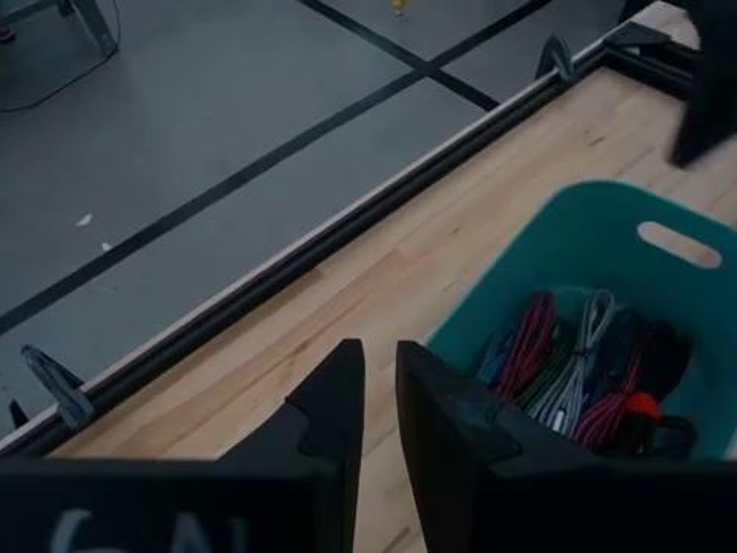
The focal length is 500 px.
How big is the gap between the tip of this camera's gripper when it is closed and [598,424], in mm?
326

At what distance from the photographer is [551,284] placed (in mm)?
456

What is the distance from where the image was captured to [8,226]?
1700mm

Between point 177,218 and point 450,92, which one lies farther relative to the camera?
point 450,92

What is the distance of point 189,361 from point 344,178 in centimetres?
136.3

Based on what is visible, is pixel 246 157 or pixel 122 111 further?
pixel 122 111

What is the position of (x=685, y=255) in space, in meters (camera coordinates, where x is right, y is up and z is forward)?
(0.309, 0.020, 0.500)

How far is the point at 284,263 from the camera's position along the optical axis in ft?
1.668

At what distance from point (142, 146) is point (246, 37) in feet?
2.644

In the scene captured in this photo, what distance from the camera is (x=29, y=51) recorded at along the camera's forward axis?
7.718 feet

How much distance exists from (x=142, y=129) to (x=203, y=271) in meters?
0.826

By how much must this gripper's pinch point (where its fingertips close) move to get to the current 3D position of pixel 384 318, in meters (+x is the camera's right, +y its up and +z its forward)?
(0.011, -0.020, 0.369)

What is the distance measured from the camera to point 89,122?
6.629 feet

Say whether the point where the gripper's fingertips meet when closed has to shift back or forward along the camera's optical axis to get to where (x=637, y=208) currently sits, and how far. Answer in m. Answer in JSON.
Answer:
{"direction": "forward", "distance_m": 0.268}

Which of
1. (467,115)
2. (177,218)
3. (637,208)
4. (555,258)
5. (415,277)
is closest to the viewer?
(637,208)

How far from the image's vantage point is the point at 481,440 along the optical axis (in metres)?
0.065

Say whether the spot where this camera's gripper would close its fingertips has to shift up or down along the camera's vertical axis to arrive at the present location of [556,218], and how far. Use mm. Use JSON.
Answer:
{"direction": "up", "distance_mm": 66}

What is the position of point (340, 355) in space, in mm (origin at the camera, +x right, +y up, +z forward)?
(-6, -15, 96)

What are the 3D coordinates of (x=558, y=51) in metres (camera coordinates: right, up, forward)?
(0.242, 0.288, 0.650)

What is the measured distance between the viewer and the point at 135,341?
1413mm

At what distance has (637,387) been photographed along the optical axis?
398 mm

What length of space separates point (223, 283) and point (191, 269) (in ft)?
0.426

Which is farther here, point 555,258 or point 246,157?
point 246,157

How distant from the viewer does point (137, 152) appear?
6.222ft

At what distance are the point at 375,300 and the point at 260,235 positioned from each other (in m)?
1.198

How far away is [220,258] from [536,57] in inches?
60.66

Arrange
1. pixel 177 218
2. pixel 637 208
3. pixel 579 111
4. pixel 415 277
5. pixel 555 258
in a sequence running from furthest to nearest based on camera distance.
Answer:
pixel 177 218 → pixel 579 111 → pixel 415 277 → pixel 555 258 → pixel 637 208
